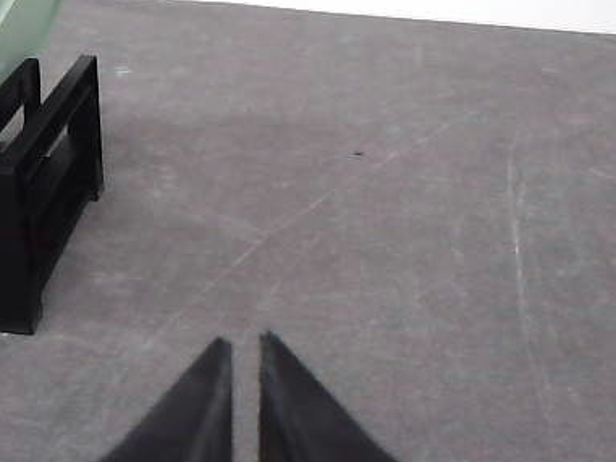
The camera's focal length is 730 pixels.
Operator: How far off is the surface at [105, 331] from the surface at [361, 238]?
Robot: My estimate is 14.4 cm.
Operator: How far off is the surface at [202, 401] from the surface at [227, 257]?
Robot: My estimate is 26.0 cm.
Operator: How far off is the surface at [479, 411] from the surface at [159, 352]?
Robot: My estimate is 12.8 cm.
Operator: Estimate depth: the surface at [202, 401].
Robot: The camera is 10.0 cm from the surface at [202, 401].
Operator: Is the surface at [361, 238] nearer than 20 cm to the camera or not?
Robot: no
